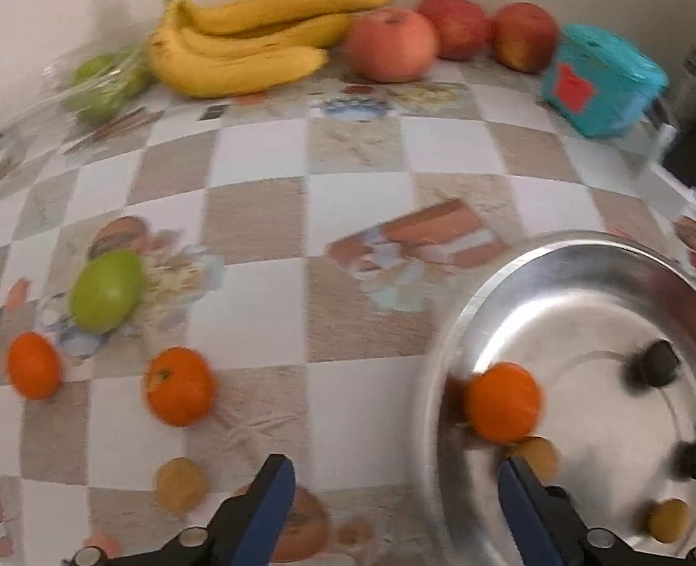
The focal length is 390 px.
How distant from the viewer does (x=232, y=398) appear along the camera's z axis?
7.18 inches

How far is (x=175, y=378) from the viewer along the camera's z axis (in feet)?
0.522

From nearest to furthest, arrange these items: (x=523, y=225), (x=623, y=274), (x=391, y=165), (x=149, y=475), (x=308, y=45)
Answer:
(x=149, y=475), (x=623, y=274), (x=523, y=225), (x=391, y=165), (x=308, y=45)

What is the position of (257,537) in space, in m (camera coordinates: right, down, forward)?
(-0.023, 0.057, 0.074)

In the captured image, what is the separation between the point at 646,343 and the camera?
18.7cm

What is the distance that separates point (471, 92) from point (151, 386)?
32.1cm

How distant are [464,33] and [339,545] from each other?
0.399 m

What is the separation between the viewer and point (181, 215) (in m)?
0.239

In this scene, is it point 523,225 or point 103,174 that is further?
point 103,174

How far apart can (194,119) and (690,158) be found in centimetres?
39.3

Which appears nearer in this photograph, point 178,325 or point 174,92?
point 178,325

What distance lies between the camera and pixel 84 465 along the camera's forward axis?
6.49 inches

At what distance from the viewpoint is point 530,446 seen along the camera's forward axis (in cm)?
14.7

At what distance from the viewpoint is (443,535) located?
0.397 ft

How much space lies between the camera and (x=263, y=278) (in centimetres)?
21.3

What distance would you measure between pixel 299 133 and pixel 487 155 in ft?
0.441

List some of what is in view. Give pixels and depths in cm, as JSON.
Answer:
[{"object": "small brown fruit", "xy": [180, 484], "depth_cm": 14.4}, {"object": "green fruit", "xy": [107, 290], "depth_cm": 18.3}]

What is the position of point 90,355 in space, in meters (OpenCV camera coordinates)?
(-0.159, 0.035, 0.197)
